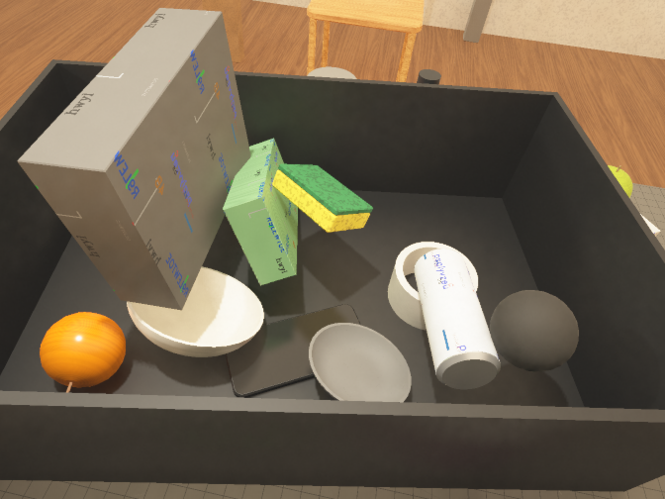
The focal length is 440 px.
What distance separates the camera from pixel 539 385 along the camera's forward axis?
1.530 feet

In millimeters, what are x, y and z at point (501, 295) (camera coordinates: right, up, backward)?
(206, -56, -541)

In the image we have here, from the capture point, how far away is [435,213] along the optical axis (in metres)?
0.628

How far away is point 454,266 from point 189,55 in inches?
11.80

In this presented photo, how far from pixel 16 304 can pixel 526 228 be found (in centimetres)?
60.3

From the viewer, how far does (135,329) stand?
0.468 metres

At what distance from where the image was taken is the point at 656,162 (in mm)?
1979

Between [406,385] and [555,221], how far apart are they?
269 mm

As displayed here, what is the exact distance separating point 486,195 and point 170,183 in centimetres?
47.8

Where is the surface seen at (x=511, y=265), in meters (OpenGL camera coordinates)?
(0.231, -0.021, -0.574)

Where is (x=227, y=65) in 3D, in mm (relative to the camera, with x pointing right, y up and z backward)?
(-100, 174, -415)

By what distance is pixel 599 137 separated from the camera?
6.826 feet

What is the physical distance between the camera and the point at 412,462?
336mm

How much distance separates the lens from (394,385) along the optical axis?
0.433 metres

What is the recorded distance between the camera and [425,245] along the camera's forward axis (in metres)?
0.520

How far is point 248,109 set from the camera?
543 mm

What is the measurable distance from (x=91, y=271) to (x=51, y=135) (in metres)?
0.270
